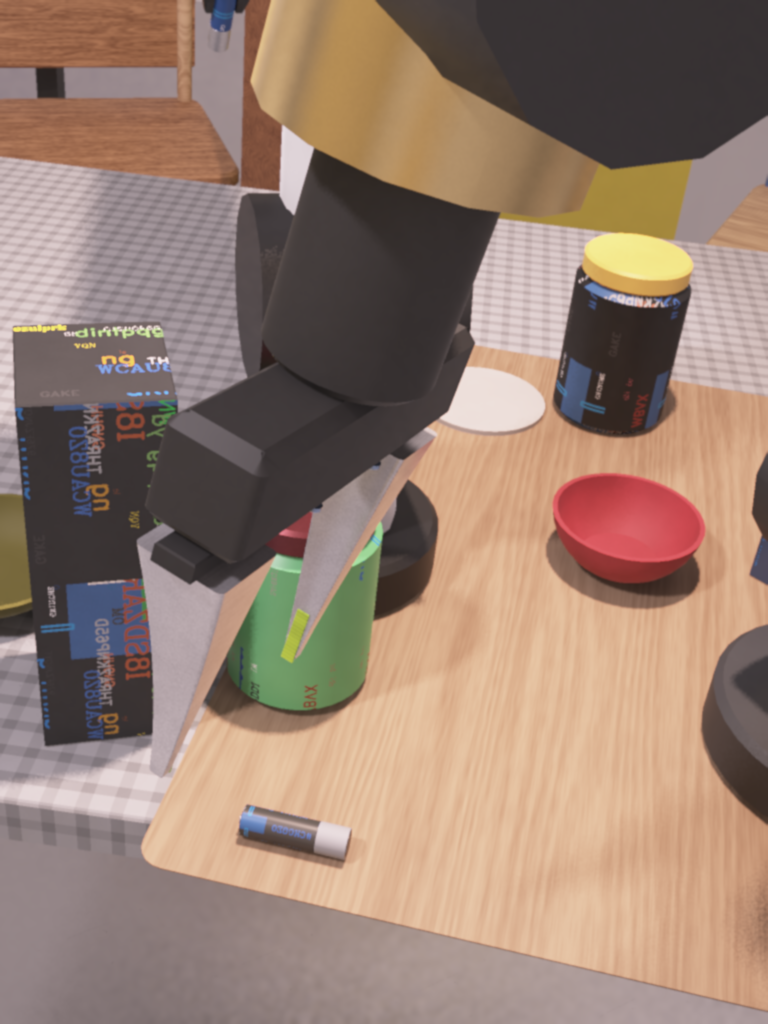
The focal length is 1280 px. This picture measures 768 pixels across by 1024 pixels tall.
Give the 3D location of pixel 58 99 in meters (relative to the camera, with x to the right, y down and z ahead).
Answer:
(-0.615, -0.780, 2.414)

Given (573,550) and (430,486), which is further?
(430,486)

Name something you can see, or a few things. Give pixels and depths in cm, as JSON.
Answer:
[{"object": "coaster", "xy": [493, 404], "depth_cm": 92.7}, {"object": "battery", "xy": [221, 25], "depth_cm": 106.0}]

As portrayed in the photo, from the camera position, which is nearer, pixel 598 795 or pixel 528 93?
pixel 528 93

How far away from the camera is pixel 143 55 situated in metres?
2.41

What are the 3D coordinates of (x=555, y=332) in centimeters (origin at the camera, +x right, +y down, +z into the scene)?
(14.0, -14.7, 104.3)

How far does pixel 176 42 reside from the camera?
2.41m

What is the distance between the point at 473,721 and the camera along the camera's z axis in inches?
26.03

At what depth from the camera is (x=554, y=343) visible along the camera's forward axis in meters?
1.03

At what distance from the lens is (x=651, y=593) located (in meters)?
0.76

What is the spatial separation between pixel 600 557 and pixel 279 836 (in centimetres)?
26.5

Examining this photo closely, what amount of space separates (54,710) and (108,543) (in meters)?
0.10

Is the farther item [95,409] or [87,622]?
[87,622]

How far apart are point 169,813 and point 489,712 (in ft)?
0.57

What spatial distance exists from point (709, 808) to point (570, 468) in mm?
304

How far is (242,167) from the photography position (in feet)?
6.15

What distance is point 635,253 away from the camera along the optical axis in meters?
0.87

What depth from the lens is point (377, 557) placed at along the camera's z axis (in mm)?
625
